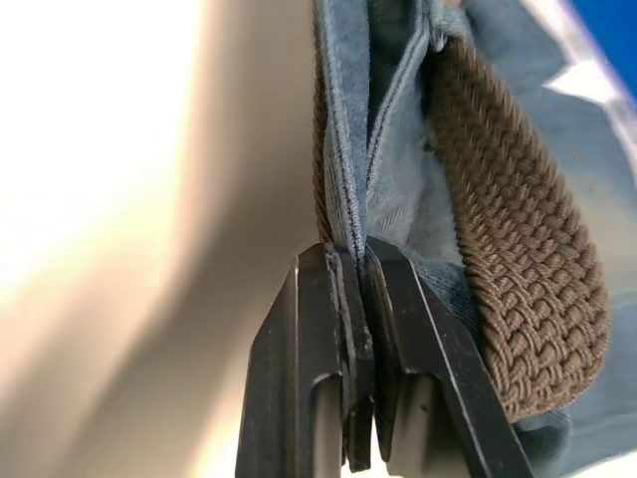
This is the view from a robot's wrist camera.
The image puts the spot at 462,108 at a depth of 14.1 cm.
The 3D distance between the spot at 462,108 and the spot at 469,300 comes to 7.4 cm.
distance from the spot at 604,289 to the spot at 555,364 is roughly 2.9 cm
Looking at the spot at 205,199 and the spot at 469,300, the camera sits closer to the spot at 469,300.
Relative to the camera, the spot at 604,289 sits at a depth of 10.4 cm.
